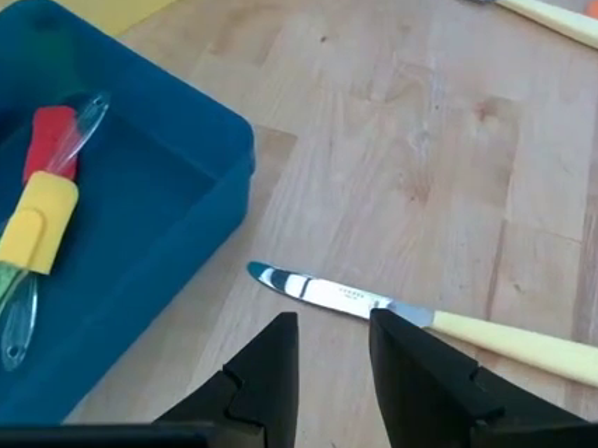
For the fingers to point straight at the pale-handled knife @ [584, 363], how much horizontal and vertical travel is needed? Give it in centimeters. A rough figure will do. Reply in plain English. 14 cm right and 8 cm down, roughly.
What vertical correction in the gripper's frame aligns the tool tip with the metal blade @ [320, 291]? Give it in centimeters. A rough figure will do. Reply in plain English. Go 6 cm down.
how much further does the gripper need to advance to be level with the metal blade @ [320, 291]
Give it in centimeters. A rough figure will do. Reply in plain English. Around 14 cm to go.
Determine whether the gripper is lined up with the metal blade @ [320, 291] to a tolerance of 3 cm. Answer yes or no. no
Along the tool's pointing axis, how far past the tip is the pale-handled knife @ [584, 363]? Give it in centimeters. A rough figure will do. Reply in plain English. 10 cm from the fingertips.
